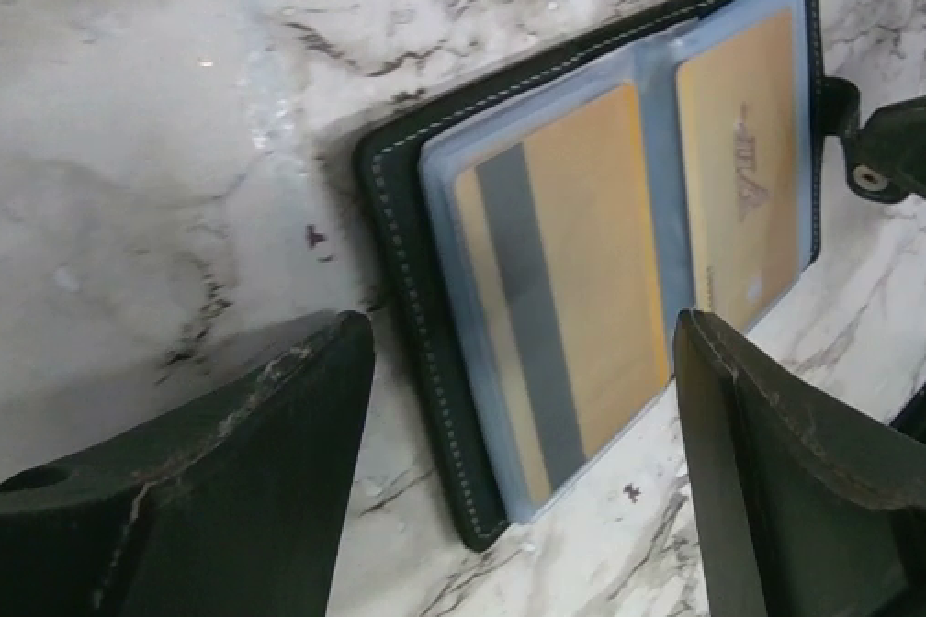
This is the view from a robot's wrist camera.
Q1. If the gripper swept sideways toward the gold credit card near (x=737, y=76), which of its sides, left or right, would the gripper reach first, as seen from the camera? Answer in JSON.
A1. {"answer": "left"}

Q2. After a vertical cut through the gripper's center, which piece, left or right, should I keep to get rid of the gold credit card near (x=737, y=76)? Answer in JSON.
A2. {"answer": "left"}

